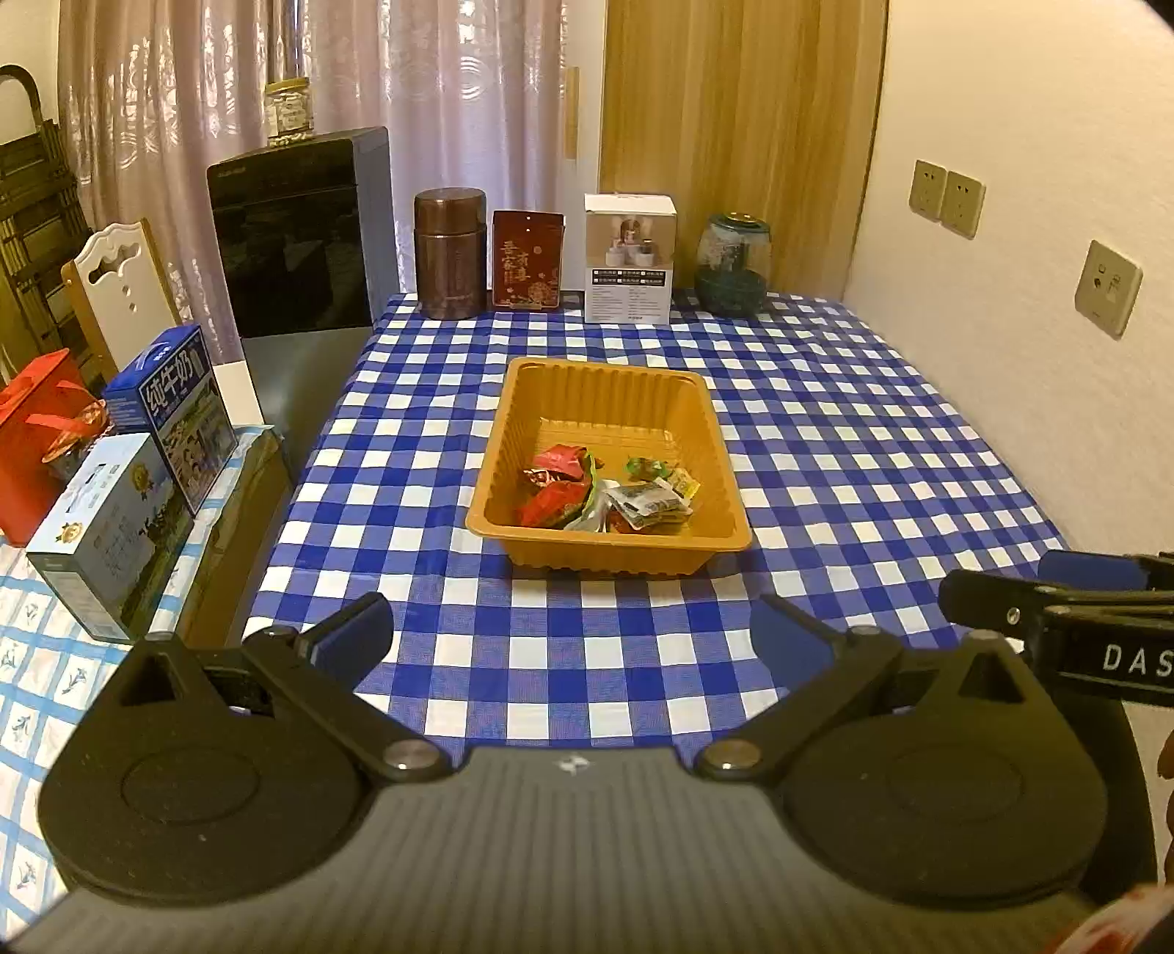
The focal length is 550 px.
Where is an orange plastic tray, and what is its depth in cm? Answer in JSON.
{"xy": [621, 412], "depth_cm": 61.0}
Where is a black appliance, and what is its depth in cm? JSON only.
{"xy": [303, 216], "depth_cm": 85.2}
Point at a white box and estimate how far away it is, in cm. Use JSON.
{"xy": [629, 230], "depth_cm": 73.6}
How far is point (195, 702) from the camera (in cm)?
6.0
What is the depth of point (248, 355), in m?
1.010
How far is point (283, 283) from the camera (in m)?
0.927
